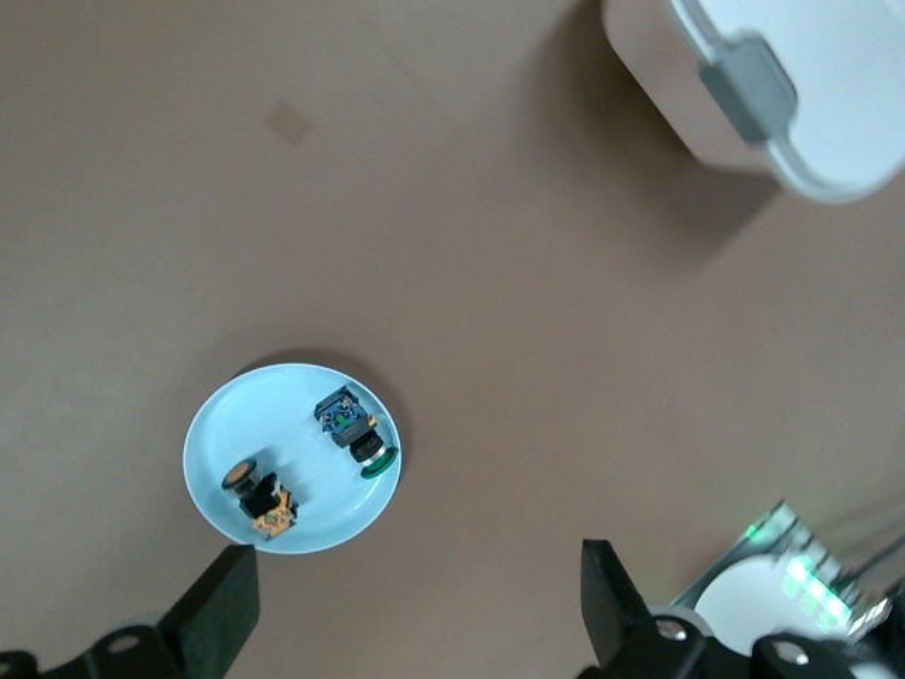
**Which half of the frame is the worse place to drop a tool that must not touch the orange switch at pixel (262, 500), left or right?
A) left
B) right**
A)

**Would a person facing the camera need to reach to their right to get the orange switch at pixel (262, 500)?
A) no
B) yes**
B)

